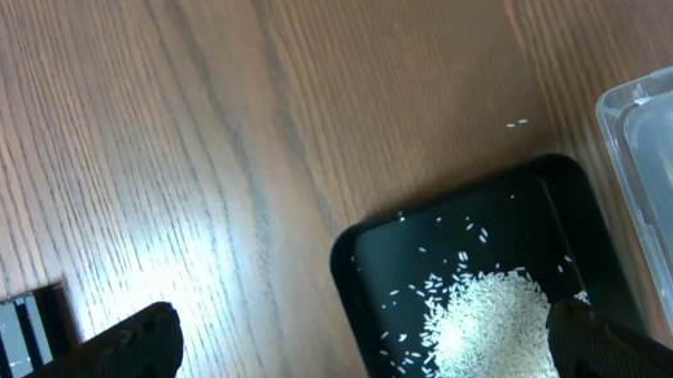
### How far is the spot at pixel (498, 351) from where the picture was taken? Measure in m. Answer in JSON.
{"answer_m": 0.308}

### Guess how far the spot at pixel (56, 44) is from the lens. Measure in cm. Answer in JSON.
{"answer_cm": 32.2}

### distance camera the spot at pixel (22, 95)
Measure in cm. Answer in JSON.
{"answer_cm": 32.0}

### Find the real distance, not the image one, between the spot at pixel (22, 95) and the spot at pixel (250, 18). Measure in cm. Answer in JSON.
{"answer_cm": 17.7}

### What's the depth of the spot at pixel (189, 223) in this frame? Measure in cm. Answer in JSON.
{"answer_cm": 31.6}

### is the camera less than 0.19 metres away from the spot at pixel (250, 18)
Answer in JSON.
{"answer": false}

